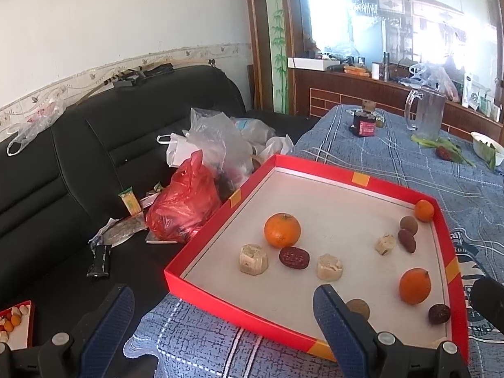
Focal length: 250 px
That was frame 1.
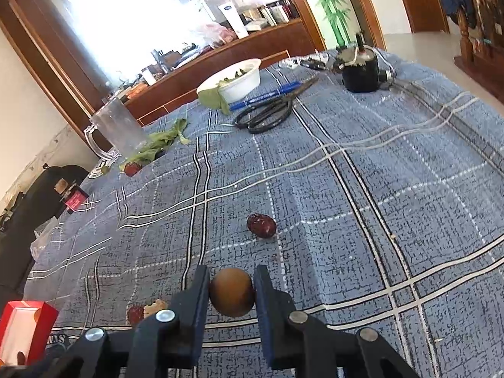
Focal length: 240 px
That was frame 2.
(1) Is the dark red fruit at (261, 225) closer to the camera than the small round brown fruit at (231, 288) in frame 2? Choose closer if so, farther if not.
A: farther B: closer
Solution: A
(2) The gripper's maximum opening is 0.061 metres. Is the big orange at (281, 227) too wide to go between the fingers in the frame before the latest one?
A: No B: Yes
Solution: A
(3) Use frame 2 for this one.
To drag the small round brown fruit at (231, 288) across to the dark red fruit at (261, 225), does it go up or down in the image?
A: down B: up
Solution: B
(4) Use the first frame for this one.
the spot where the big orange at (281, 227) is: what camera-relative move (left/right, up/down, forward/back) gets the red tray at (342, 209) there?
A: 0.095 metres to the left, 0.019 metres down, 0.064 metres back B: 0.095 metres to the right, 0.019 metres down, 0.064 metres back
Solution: A
